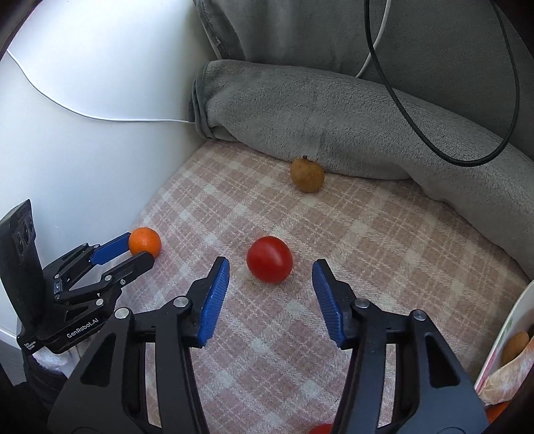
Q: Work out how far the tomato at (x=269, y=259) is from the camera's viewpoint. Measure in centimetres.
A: About 13.1 centimetres
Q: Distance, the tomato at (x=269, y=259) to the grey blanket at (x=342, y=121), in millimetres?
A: About 120 millimetres
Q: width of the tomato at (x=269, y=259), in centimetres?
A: About 3.2 centimetres
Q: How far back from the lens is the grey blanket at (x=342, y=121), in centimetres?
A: About 14.7 centimetres
